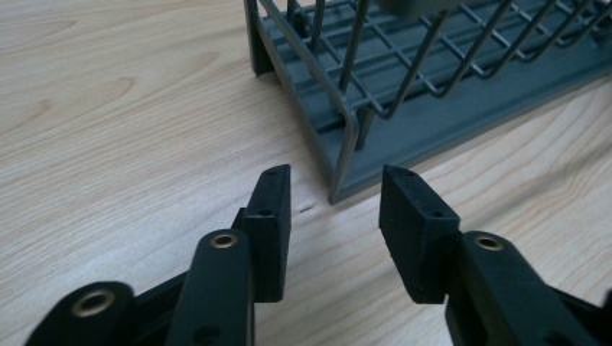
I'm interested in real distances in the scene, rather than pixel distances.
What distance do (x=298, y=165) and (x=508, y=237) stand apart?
0.107 m

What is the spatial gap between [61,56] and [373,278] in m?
0.209

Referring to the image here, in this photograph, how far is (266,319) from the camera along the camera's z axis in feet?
0.405

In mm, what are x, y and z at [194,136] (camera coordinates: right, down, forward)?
(-58, -19, 161)

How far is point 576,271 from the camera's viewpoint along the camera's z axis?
144mm

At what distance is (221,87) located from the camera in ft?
0.586

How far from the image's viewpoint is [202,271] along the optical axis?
6.0 centimetres

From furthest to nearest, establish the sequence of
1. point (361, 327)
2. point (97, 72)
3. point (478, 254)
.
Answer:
point (97, 72) → point (361, 327) → point (478, 254)

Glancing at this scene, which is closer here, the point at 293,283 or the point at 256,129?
the point at 293,283

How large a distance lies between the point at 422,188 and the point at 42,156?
0.170m

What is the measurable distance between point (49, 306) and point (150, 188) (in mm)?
58

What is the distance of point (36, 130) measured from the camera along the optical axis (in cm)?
15.5

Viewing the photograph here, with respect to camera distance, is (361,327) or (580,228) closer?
(361,327)

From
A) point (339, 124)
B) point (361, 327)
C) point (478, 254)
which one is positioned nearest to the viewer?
point (478, 254)

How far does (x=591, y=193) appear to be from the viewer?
0.166m

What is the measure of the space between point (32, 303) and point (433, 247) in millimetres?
146

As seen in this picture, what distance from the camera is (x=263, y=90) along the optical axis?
0.591ft

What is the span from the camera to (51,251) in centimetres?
12.8

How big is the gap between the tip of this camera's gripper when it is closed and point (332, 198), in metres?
0.032

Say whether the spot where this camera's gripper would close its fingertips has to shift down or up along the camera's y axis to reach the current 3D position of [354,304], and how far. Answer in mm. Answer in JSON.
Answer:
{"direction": "down", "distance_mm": 47}

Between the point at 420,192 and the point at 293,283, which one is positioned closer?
the point at 420,192

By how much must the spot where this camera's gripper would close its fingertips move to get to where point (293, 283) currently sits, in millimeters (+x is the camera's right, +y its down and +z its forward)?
(-15, 39, 17)

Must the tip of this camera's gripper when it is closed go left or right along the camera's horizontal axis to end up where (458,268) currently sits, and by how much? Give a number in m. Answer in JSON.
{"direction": "right", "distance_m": 0.024}

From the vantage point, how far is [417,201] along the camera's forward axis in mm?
80

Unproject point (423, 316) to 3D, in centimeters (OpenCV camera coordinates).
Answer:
(4.9, 5.9, 12.9)

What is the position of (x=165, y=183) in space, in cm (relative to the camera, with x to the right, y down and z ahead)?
(-6.6, 0.5, 14.7)

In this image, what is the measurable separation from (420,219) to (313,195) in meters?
0.080
